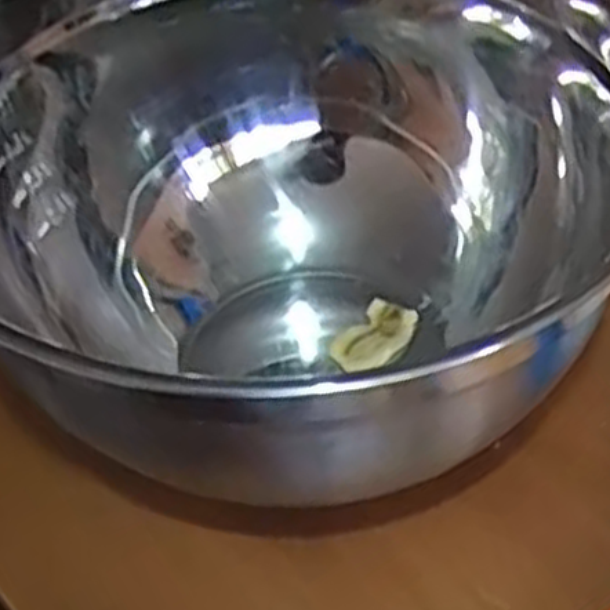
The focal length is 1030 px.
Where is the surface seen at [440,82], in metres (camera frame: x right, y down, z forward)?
(0.057, -0.091, 0.443)

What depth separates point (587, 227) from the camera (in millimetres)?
447

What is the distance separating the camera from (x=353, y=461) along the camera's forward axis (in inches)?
15.10

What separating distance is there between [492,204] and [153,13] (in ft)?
0.663

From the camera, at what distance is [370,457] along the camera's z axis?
38.6cm

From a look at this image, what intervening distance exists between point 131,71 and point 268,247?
108mm

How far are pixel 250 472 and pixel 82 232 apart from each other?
209 mm

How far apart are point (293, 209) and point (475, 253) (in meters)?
0.106

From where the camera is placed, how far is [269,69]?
0.575 meters

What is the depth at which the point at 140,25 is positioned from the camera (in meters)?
0.544

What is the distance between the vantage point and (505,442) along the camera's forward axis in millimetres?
499

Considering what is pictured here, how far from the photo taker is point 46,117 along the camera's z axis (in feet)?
1.714

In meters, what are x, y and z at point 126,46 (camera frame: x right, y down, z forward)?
(-0.087, -0.126, 0.543)

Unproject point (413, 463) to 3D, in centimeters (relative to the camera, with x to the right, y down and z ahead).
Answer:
(4.3, 6.2, 40.0)

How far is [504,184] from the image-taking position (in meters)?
0.457

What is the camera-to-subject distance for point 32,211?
0.520 meters
